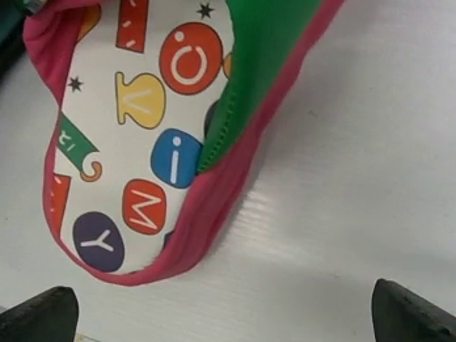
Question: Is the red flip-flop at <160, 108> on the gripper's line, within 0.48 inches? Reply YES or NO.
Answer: NO

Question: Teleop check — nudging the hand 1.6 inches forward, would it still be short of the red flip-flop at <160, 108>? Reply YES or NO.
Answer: YES

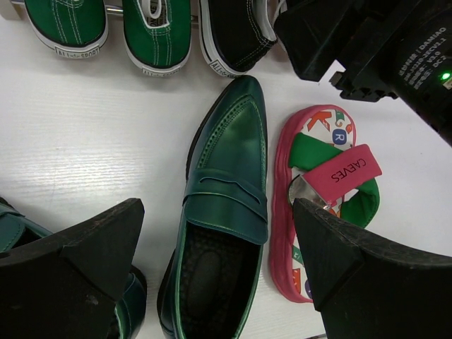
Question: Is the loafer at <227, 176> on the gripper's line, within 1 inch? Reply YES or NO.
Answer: NO

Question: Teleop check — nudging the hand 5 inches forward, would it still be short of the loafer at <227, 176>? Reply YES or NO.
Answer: NO

